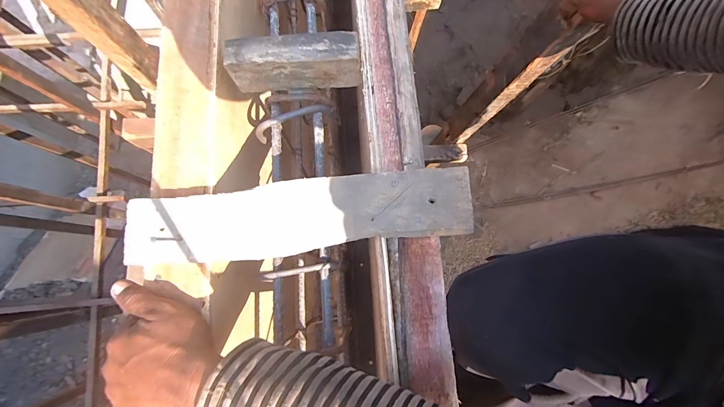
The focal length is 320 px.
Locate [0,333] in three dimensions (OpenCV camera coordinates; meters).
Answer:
(-1.449, 0.523, 1.268)

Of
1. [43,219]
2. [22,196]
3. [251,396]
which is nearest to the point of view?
[251,396]

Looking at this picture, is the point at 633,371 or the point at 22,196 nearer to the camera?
the point at 633,371

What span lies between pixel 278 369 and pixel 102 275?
205.3 centimetres

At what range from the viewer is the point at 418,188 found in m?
0.323

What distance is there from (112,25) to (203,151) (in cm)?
38.0

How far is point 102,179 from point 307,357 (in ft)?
7.348

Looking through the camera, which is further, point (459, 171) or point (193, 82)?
point (193, 82)

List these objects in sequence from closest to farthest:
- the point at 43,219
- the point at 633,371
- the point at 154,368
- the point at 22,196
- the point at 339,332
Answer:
1. the point at 154,368
2. the point at 633,371
3. the point at 339,332
4. the point at 22,196
5. the point at 43,219

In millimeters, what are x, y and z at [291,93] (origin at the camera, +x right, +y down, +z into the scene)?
(-88, -137, 391)

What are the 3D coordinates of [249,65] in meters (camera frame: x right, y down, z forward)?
(-0.123, -0.152, 0.348)

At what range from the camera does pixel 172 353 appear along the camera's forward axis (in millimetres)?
267

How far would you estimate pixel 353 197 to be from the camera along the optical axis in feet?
1.047

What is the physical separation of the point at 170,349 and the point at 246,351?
64mm

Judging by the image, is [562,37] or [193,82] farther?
[562,37]

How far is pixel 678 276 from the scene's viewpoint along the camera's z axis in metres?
0.294

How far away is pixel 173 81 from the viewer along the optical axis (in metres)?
0.358

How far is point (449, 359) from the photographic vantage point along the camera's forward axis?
1.009 ft

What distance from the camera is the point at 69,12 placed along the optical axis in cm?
46.6

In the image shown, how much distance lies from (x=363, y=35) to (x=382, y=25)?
0.085 feet

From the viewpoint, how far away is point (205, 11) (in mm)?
376

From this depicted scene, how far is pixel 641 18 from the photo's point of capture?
1.340 feet

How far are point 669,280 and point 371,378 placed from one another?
293mm
